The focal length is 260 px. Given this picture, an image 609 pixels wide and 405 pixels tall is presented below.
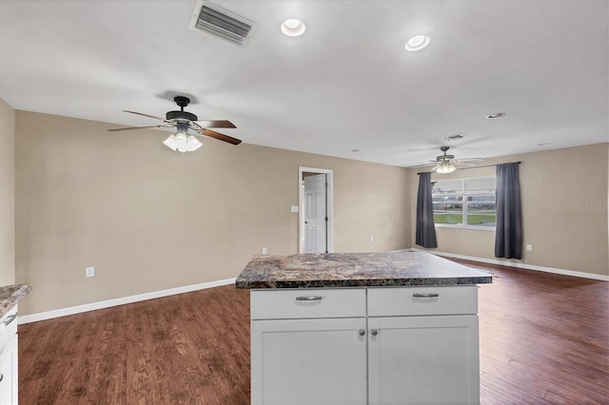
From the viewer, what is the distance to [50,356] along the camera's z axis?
2.23 meters

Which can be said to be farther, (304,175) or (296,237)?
(304,175)

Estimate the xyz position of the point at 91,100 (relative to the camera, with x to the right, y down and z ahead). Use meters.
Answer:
(-2.16, -1.04, 2.61)

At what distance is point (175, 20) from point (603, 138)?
598 cm

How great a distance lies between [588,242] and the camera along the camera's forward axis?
448 cm

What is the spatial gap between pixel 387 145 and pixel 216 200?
10.2 ft

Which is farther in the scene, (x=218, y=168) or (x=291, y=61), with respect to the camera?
(x=218, y=168)

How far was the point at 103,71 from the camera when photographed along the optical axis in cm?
205

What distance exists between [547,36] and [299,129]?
2596mm

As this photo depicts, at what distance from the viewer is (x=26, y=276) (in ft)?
9.37

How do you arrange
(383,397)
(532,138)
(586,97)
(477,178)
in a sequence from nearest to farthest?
1. (383,397)
2. (586,97)
3. (532,138)
4. (477,178)

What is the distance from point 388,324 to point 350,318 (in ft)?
0.67

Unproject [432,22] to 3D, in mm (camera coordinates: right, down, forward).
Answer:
(750, -1057, 1501)

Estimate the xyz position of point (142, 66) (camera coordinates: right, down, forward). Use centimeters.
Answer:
(-125, -105, 197)

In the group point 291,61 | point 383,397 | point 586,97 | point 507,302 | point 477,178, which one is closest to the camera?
point 383,397

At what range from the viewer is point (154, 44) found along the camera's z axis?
1.71m

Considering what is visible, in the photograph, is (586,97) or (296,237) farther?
(296,237)

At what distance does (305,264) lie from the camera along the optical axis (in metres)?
1.62

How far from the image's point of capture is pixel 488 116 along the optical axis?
10.1 feet

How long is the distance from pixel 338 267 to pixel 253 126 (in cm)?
259

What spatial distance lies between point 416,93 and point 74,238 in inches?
165

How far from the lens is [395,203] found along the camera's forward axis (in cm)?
691

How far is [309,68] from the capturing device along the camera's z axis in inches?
79.7
